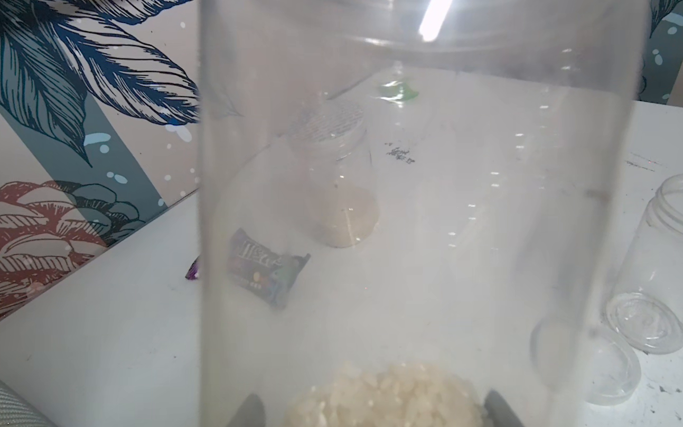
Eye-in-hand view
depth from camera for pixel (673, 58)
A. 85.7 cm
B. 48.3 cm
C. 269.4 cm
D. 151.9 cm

B

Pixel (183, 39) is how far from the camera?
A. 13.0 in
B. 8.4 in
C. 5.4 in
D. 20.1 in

D

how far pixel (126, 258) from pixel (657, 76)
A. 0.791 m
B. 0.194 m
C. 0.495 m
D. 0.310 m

A

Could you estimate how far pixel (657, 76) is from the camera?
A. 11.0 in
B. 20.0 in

B

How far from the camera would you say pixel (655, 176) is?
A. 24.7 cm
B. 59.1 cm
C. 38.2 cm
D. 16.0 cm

C

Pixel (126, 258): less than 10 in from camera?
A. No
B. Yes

A

